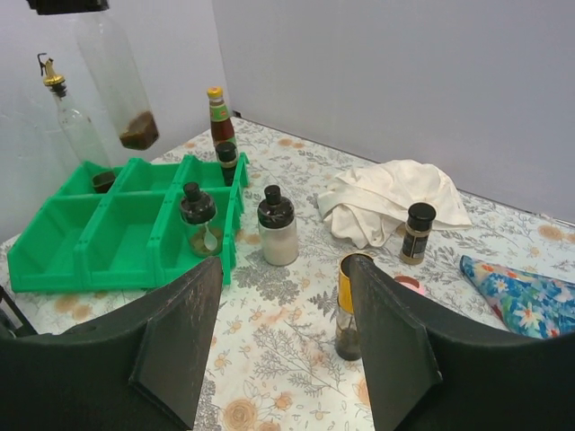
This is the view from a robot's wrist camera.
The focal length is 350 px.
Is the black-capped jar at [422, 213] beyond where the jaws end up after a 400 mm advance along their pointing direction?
no
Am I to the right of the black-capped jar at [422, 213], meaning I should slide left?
no
